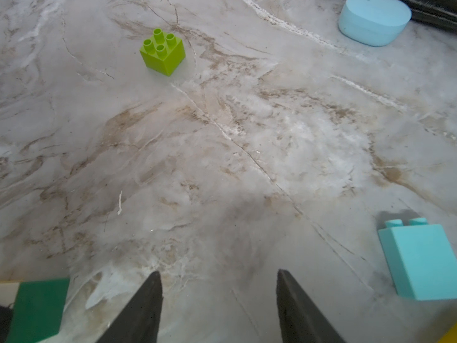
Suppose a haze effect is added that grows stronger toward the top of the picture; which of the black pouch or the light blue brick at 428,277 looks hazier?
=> the black pouch
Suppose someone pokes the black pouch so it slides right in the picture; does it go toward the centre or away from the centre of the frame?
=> away from the centre
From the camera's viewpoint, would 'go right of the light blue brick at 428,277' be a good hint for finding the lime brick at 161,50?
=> no
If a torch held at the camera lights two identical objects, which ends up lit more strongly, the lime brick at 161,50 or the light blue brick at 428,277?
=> the light blue brick
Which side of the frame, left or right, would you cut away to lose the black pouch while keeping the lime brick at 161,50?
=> right
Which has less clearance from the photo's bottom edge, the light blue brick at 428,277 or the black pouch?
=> the light blue brick
